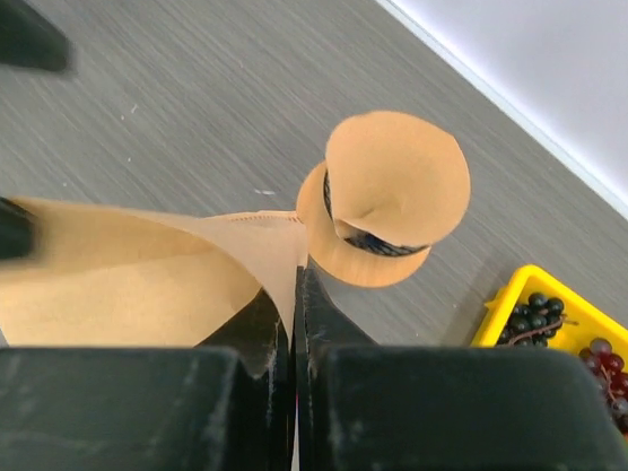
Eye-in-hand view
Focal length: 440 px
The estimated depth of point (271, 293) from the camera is 10.8 centimeters.
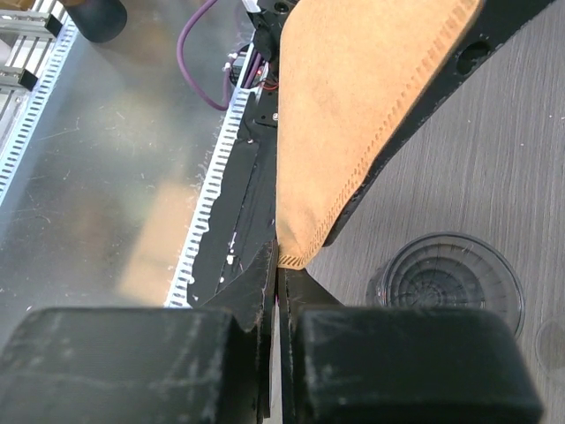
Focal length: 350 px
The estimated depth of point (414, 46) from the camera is 7.1 centimeters.
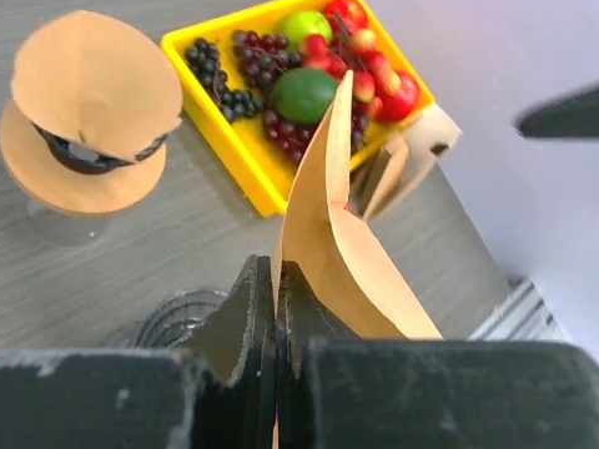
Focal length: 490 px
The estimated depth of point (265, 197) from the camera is 56.3 centimeters.
